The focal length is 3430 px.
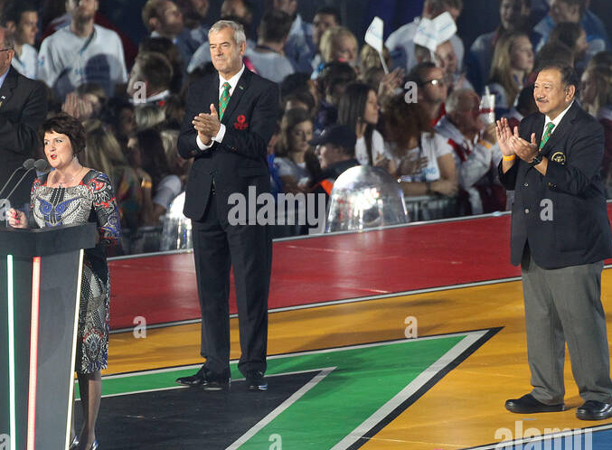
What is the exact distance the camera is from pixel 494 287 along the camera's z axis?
22.8 m

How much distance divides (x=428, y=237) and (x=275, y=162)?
1433mm

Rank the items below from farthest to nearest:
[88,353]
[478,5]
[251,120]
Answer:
[478,5], [251,120], [88,353]

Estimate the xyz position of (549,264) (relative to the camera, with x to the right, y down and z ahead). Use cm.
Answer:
(113, 18, 1597)

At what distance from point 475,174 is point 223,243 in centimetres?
1157

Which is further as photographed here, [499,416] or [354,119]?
[354,119]

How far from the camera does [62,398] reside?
14.0 meters

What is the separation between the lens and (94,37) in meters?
27.8

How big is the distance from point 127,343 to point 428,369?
84.1 inches

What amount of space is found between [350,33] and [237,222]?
1260 centimetres

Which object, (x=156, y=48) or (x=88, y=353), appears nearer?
(x=88, y=353)

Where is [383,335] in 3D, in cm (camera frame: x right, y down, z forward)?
(46, 65, 2011)

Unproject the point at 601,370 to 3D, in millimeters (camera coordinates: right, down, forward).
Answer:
(1396, 689, 16211)

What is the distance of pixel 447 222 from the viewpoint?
27.9 meters

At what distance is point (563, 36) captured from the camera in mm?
30895

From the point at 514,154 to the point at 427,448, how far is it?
4.51 ft

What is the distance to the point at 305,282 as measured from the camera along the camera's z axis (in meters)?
23.3

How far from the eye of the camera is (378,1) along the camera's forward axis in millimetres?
33339

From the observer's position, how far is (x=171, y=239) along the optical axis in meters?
25.8

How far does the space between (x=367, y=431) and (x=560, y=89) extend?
1814 millimetres

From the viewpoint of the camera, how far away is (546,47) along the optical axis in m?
24.7

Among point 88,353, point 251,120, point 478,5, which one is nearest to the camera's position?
point 88,353

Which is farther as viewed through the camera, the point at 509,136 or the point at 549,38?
the point at 549,38
